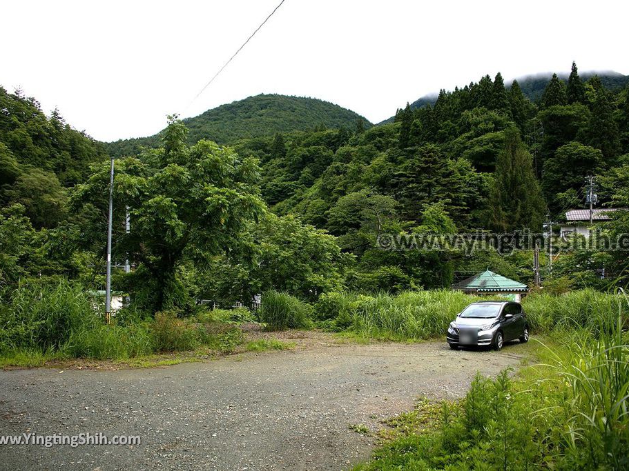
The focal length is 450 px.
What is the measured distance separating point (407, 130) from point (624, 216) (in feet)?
123

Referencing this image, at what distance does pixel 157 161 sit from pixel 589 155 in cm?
4242

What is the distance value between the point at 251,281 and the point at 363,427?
1356 centimetres

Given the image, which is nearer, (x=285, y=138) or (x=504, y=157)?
(x=504, y=157)

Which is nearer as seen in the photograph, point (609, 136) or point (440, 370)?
point (440, 370)

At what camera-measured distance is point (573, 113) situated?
50.4 m

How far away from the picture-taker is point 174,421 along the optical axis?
17.4 ft

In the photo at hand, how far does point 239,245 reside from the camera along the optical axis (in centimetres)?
1379

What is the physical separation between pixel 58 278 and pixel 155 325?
5.60 meters

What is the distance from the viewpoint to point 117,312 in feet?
40.8

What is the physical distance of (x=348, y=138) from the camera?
62068mm

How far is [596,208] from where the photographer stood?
152ft

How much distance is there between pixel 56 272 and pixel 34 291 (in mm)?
12118

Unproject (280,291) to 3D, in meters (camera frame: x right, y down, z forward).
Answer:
(-1.41, 2.34, 18.65)

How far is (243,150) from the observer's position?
4407 cm

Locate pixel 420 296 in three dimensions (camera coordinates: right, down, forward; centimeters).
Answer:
(409, 236, 1713)

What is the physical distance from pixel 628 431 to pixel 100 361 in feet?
31.3

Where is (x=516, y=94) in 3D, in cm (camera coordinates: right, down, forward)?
(2673, -1868, 5901)

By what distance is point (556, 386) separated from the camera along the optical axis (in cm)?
486

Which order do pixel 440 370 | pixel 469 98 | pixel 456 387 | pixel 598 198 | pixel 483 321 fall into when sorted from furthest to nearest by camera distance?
pixel 469 98
pixel 598 198
pixel 483 321
pixel 440 370
pixel 456 387

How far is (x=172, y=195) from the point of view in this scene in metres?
12.9

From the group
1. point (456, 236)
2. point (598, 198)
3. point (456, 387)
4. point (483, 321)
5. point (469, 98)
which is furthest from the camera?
point (469, 98)

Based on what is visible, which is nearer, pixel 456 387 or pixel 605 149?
pixel 456 387
